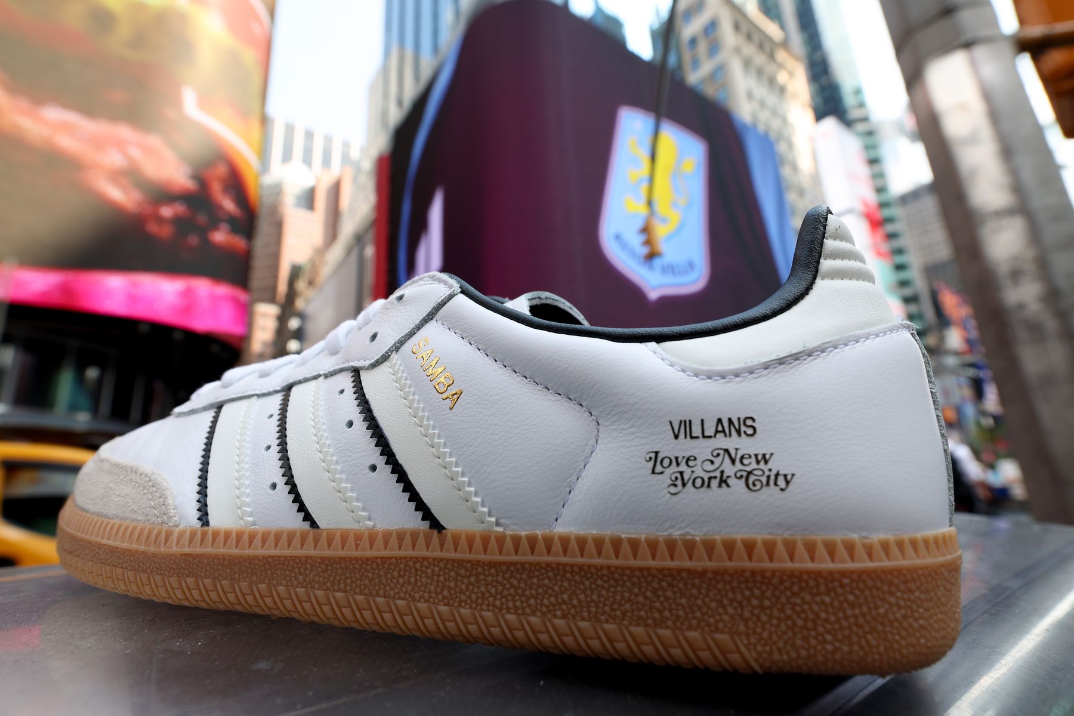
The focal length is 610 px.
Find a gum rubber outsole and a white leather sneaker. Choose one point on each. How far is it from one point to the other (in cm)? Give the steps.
Gum rubber outsole: at (561, 590), depth: about 19.0 cm
White leather sneaker: at (562, 478), depth: about 20.2 cm
Offset in the image plane: about 3.3 cm
Depth offset = 20.2 - 19.0 = 1.2 cm
Distance = sqrt(offset in the image plane^2 + depth offset^2) = sqrt(3.3^2 + 1.2^2) = 3.5 cm
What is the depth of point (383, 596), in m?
0.212
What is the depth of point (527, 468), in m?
0.206
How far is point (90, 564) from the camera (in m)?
0.265
